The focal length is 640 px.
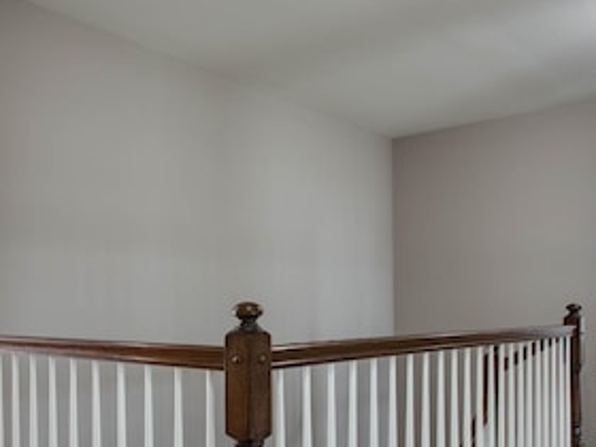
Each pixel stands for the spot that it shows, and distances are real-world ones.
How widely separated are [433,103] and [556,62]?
0.86 metres

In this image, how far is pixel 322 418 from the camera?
4601mm

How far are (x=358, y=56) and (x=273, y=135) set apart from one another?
2.70 feet

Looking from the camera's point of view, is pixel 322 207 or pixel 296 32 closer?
pixel 296 32

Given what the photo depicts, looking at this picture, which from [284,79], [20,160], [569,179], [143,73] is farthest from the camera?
[569,179]

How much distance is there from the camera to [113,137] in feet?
10.6

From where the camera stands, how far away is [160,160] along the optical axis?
11.5ft

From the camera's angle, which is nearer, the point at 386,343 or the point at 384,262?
the point at 386,343

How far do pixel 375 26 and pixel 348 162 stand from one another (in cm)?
181

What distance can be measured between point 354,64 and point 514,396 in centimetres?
211

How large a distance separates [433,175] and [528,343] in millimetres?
2727

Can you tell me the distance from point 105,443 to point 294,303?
1.94 meters

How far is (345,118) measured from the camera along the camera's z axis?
517 centimetres

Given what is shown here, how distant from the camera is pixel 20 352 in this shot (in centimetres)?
200

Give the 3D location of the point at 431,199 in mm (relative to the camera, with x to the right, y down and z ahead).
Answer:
(1029, -172, 5606)

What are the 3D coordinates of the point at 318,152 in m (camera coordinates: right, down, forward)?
(0.11, -0.50, 4.92)

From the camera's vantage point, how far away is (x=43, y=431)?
2.57 meters

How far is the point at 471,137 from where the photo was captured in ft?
17.9

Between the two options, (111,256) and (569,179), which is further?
(569,179)

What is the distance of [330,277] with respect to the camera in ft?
16.1

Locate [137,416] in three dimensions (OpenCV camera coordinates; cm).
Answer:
(-80, 97, 306)

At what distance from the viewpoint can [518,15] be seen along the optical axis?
3.52m

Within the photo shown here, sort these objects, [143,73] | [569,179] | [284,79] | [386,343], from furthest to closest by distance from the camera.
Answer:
[569,179] > [284,79] > [143,73] > [386,343]
